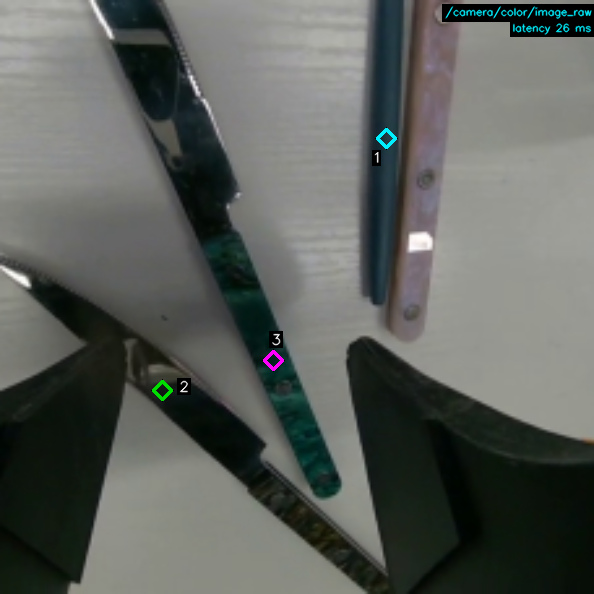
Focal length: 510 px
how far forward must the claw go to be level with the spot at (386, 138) 4.9 cm
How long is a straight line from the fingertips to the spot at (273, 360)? 2.8 cm
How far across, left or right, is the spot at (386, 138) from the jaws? Right 4.5 cm
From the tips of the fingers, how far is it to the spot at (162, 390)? 3.8 cm
